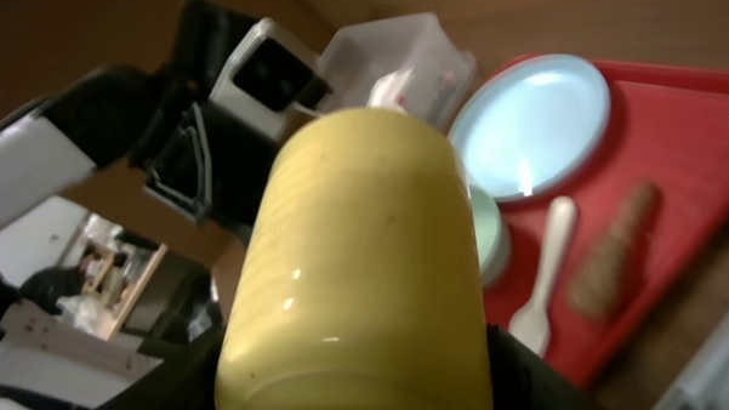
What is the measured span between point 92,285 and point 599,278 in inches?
99.38

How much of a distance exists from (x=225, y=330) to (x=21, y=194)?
312 millimetres

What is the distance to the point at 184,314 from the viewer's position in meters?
2.52

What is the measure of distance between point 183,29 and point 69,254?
268.0 centimetres

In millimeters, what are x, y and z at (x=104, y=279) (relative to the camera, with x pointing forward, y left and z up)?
(2090, 1407, -405)

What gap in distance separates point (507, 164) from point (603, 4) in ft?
0.73

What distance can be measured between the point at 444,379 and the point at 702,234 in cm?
32.2

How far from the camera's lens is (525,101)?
0.47 m

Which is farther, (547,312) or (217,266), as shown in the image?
(217,266)

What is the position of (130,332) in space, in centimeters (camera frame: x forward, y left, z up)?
(236.5, 143.1, -78.3)

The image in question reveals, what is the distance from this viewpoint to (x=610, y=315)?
1.012ft

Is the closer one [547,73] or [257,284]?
[257,284]

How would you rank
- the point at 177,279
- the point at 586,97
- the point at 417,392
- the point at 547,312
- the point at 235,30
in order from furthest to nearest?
the point at 177,279
the point at 586,97
the point at 547,312
the point at 235,30
the point at 417,392

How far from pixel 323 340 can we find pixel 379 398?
0.01 m

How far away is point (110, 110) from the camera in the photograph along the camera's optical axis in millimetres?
281

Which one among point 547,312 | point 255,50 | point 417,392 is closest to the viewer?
point 417,392

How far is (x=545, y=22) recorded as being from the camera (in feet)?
1.70

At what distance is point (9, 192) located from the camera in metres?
0.29

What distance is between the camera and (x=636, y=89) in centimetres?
38.2

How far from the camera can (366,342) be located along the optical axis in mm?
70

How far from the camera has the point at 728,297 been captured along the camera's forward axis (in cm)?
27.0

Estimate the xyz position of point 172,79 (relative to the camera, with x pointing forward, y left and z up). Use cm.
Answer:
(29.6, 14.7, 9.6)

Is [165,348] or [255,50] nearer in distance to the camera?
[255,50]
